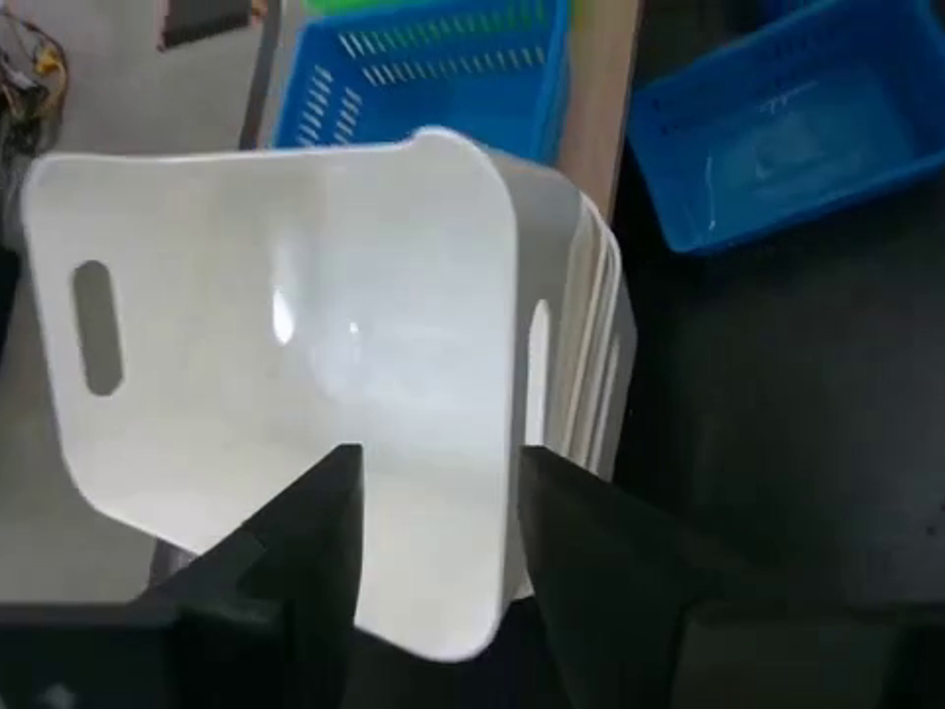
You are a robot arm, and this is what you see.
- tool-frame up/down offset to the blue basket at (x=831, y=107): Up: 70 millimetres
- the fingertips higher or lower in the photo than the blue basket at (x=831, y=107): Lower
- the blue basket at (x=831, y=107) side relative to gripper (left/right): Right
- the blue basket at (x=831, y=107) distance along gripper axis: 343 millimetres
